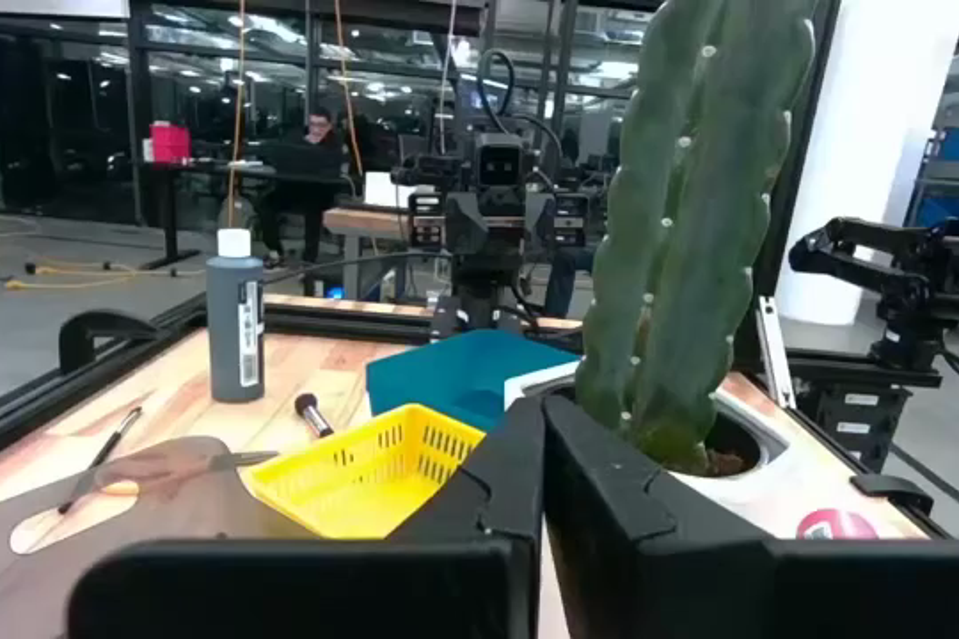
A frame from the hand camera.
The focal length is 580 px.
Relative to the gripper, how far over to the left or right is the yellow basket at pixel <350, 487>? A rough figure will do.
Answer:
Left 11 cm.
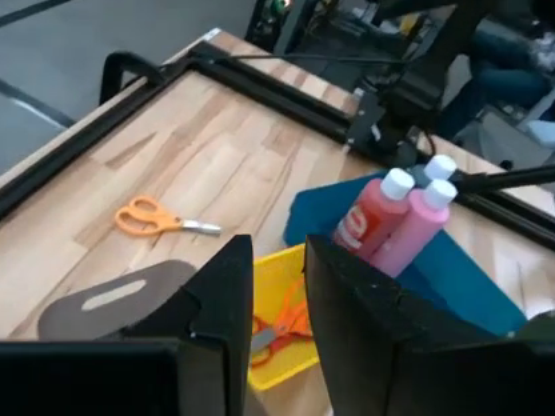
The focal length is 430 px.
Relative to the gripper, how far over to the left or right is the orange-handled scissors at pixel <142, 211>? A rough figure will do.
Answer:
Left 13 cm.
